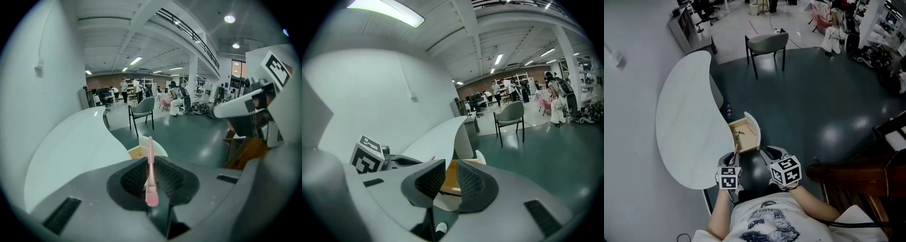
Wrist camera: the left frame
What distance separates the spot at pixel x=111, y=123 from the camera?
Answer:
2.36 m
quick q: the spot at pixel x=189, y=84 under 1 m from the cam?
Answer:
Nope
closest to cam between the spot at pixel x=107, y=151 and the spot at pixel x=85, y=138?
Answer:
The spot at pixel x=107, y=151
How far off is the spot at pixel x=181, y=116 from whoever took this picture?
Answer:
2.48 m
